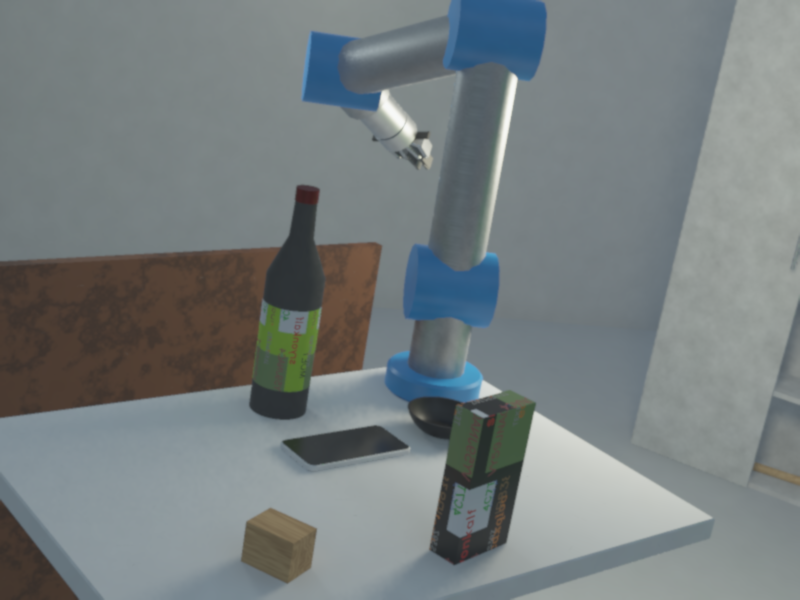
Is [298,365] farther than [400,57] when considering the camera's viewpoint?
No

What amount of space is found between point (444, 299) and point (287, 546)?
1.778 feet

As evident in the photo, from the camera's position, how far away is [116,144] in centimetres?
388.9

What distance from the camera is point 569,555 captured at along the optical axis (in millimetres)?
1352

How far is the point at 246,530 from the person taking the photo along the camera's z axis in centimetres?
121.9

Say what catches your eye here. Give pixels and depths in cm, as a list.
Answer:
- bottle (290, 318): 152.5 cm
- box (481, 475): 126.9 cm

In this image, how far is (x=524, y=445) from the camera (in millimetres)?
1312

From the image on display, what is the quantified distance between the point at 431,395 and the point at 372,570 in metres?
0.452

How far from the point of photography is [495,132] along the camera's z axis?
1.607 meters

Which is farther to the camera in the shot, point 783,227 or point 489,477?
point 783,227

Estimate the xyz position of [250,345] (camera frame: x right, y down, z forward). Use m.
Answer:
(-0.236, 0.072, 1.913)

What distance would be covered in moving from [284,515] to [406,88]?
2.931 m

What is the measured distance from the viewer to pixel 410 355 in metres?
1.722

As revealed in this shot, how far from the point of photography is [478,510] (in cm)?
128.8

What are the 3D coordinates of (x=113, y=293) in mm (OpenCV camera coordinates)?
(-409, -9, 1732)

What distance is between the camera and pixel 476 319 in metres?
1.674

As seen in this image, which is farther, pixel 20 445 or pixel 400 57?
pixel 400 57

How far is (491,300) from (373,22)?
96.38 inches
